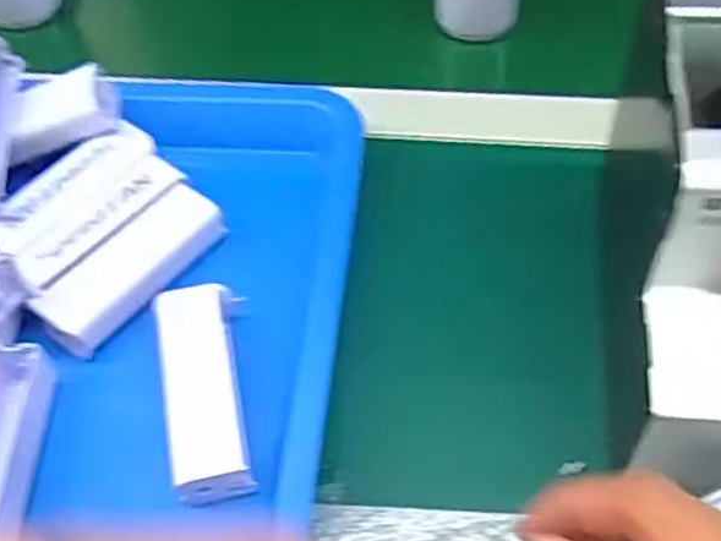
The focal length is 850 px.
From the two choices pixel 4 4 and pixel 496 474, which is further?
pixel 4 4

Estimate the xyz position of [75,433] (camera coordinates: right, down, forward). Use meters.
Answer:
(-0.137, 0.079, 0.408)

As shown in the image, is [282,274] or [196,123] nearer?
[282,274]

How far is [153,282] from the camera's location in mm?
439

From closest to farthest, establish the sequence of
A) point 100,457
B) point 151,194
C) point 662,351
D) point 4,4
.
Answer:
point 662,351, point 100,457, point 151,194, point 4,4

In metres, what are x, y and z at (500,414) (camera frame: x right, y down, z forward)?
(0.073, 0.075, 0.437)

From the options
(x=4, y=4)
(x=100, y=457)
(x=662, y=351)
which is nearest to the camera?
(x=662, y=351)

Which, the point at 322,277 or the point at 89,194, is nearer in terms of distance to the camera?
the point at 322,277

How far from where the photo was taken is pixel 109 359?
435 mm

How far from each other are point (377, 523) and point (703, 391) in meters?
0.148

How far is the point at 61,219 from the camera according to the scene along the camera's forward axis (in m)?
0.456

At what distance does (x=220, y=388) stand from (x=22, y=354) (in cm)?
9.7

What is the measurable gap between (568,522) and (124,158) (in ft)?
1.097

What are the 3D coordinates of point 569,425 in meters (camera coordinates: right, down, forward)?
(0.106, 0.078, 0.420)

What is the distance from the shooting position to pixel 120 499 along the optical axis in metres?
0.397

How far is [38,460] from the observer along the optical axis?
39.0 cm

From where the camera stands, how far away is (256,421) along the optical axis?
394 mm

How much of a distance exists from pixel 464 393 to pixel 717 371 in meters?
0.156

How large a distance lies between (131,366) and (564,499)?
259mm

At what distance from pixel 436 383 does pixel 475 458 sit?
0.046 meters

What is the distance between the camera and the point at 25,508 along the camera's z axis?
37.5 cm

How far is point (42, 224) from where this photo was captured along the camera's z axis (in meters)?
0.452

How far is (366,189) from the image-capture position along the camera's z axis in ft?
1.570
